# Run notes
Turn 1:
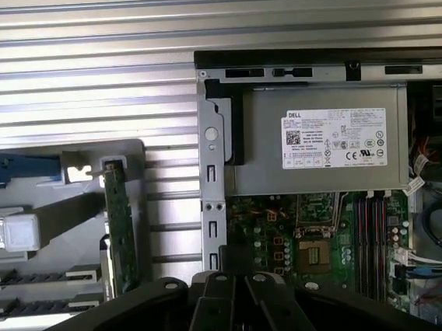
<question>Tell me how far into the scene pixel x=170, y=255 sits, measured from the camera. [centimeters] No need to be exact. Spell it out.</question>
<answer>thirty-eight centimetres</answer>
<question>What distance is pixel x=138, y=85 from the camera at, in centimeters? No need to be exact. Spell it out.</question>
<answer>thirty-seven centimetres</answer>
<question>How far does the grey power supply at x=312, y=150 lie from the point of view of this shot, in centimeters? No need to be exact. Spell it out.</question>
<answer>twenty-three centimetres</answer>
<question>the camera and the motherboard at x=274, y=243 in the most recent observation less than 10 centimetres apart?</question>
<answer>no</answer>
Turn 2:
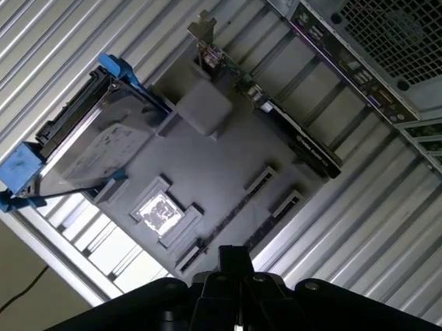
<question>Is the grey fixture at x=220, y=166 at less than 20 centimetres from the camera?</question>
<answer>no</answer>
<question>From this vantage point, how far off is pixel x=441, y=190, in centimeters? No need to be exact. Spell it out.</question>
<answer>thirty-four centimetres</answer>
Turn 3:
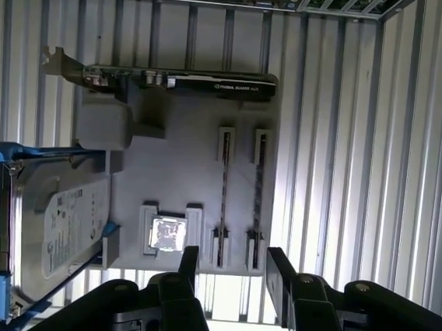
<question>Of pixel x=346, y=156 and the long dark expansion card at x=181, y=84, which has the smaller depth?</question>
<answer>the long dark expansion card at x=181, y=84</answer>
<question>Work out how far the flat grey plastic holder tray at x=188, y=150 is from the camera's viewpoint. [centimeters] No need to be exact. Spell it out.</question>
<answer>thirty-two centimetres</answer>
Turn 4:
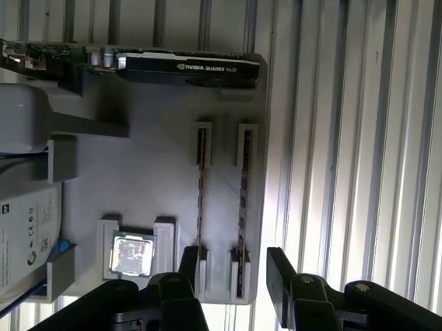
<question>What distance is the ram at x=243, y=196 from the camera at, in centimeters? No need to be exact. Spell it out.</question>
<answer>twenty-six centimetres</answer>
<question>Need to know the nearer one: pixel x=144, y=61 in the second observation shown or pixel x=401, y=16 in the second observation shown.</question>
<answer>pixel x=401, y=16 in the second observation shown</answer>
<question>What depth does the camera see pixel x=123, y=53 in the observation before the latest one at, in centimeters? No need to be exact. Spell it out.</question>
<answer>thirty-two centimetres</answer>
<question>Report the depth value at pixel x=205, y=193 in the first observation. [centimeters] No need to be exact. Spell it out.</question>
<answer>twenty-one centimetres</answer>
